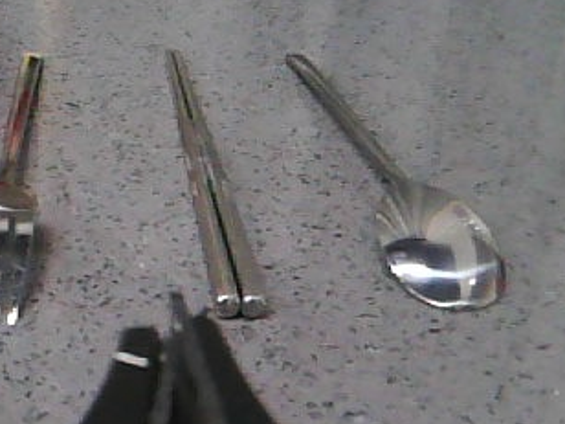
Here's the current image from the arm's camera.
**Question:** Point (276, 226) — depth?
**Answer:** 293 mm

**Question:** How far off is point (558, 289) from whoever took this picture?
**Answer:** 283 mm

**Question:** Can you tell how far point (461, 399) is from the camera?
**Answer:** 235 mm

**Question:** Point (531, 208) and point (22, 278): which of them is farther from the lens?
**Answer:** point (531, 208)

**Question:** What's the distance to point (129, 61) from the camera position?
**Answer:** 395 mm

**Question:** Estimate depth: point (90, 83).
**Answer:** 370 mm

